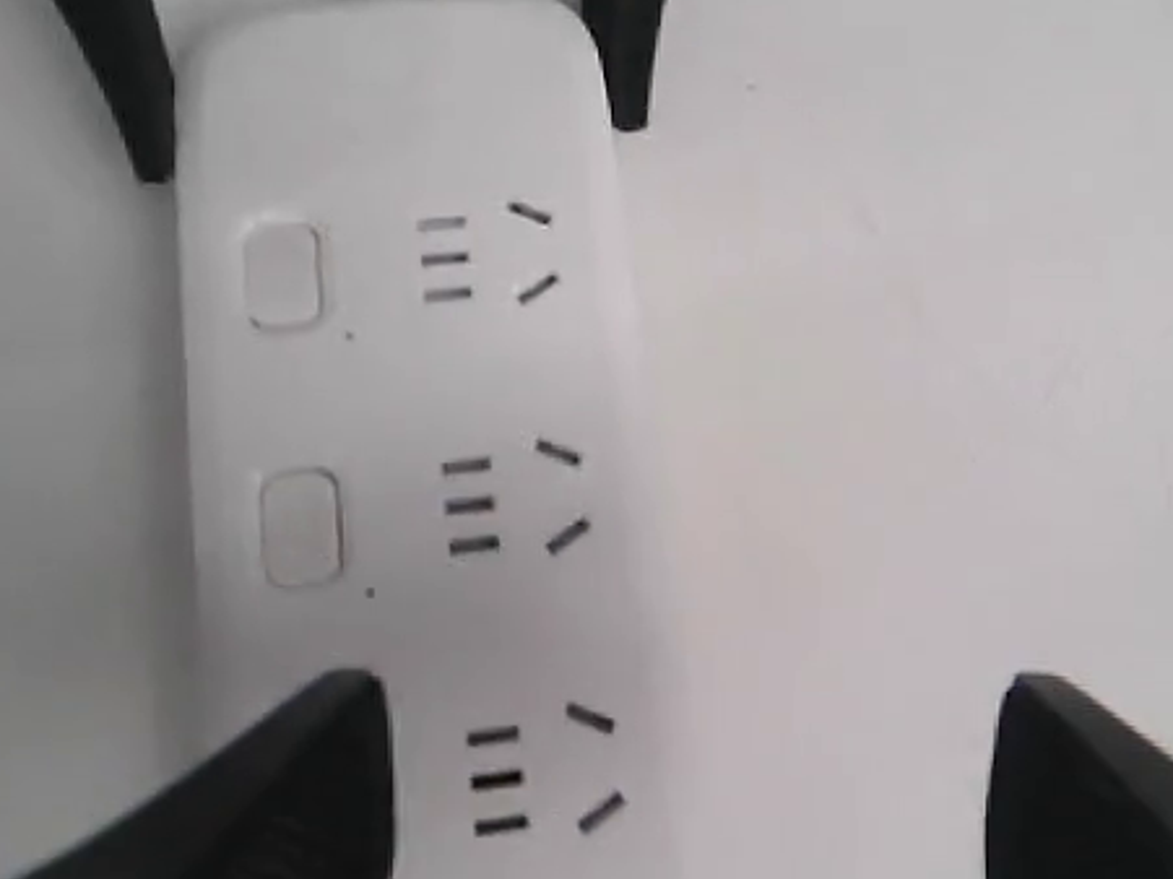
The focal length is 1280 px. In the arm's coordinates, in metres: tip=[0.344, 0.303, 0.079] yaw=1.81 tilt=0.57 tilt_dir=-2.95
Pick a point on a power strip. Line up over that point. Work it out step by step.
Power strip: at (420, 492)
Going straight down, the gripper lands at: (659, 805)
Gap right in the picture ≈ -0.037 m
Gap up in the picture ≈ 0.046 m
Picture right, in the arm's axes = (cos(yaw), sin(yaw)) = (cos(1.81), sin(1.81)) = (-0.237, 0.972)
Picture up, in the arm's axes = (-sin(yaw), cos(yaw)) = (-0.972, -0.237)
Move = gap right × picture right + gap up × picture up = -0.037 × (-0.237, 0.972) + 0.046 × (-0.972, -0.237) = (-0.036, -0.047) m
Goal = tip + move = (0.344, 0.303) + (-0.036, -0.047) = (0.308, 0.256) m
Distance to move = √((-0.036)² + (-0.047)²) = 0.059 m
Lined up before moving (within 0.02 m)? 0.059 ≥ 0.02, so no
